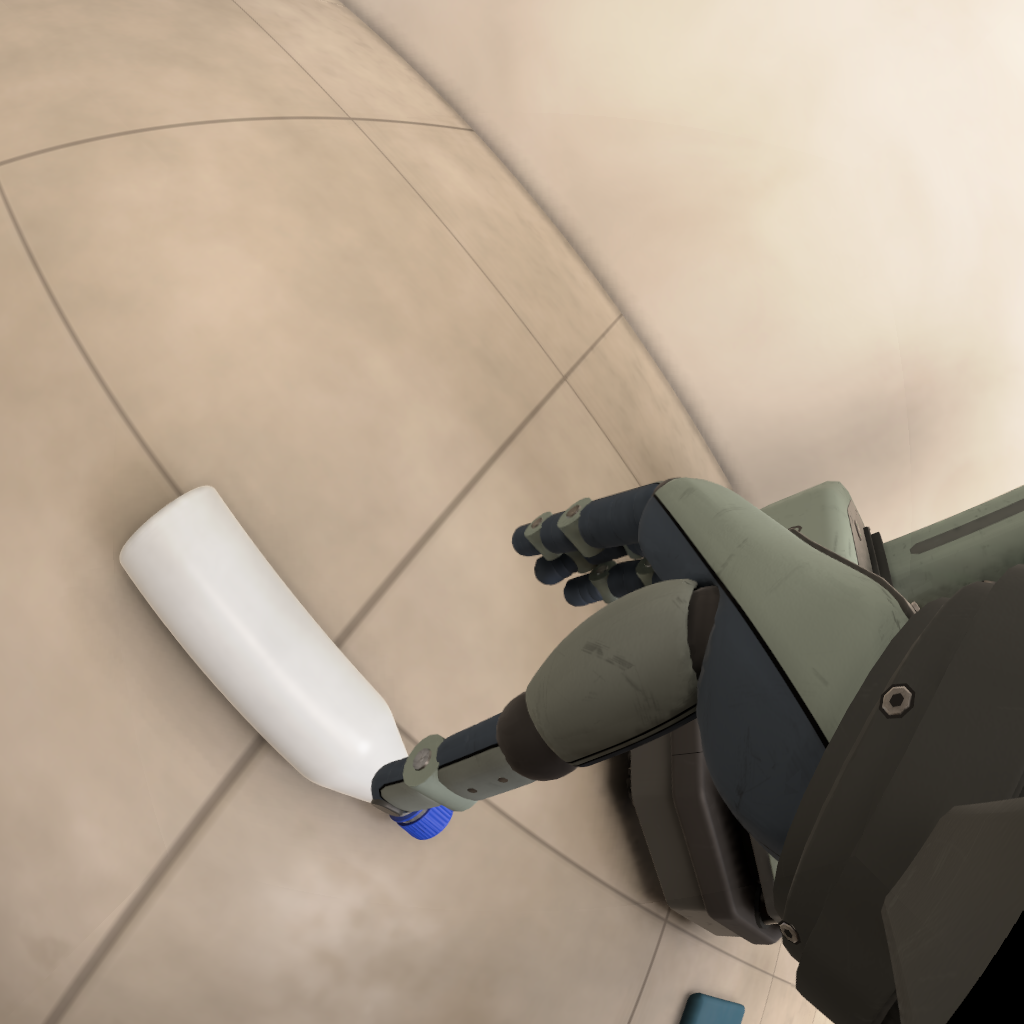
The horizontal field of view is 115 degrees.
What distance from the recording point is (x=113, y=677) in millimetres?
187

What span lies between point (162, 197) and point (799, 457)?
3.377ft

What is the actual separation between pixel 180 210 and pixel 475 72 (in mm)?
706

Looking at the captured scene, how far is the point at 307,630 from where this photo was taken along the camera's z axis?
0.730 ft

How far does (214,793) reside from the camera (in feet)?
0.662

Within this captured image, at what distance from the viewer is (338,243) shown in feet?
1.331

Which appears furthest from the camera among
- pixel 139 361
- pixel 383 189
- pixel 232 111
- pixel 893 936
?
pixel 383 189

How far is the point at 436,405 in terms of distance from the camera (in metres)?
0.426

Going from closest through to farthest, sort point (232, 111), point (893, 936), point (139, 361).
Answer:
point (893, 936) → point (139, 361) → point (232, 111)

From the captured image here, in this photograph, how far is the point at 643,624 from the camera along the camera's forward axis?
0.254 feet

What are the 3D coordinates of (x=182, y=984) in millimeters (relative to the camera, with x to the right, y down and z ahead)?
(-166, 238, 136)

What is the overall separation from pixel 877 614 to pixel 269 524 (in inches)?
11.81

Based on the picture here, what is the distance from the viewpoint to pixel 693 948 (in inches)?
16.00

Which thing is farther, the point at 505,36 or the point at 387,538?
the point at 505,36

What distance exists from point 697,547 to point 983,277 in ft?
3.157

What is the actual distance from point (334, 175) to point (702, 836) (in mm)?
706

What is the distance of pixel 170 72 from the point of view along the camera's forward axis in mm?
302

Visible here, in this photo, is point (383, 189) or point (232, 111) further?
point (383, 189)

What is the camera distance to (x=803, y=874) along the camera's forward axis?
0.123ft

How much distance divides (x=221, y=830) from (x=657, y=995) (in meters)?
0.476

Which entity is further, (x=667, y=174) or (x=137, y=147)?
(x=667, y=174)

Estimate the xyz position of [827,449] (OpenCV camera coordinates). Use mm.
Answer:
(601, -119, 836)

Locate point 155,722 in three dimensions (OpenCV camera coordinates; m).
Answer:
(-0.178, 0.105, 0.195)
